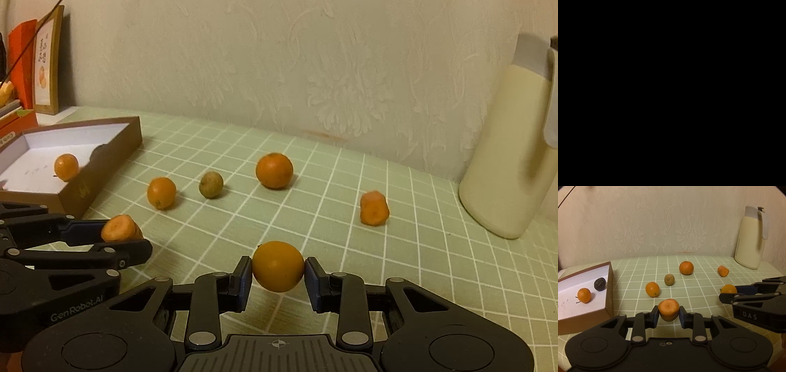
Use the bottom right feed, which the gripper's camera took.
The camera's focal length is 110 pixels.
[request] open gripper how much for the green-brown fruit at pixel [669, 279]?
1) 4.2 centimetres
2) 2.6 centimetres
[reply] 2
[request] Tell me the distance between the green checked cloth at pixel [700, 300] and the green-brown fruit at pixel [669, 279].
1) 5.7 centimetres
2) 9.0 centimetres
3) 3.6 centimetres
4) 2.3 centimetres
[reply] 2
[request] ok so the green checked cloth at pixel [700, 300] and the cream jug at pixel [750, 243], which one is further away from the camera in this shot
1) the green checked cloth
2) the cream jug
[reply] 2
[request] Compute the depth of the green-brown fruit at pixel [669, 279] in camera coordinates.
1) 14.4 centimetres
2) 7.9 centimetres
3) 26.0 centimetres
[reply] 3
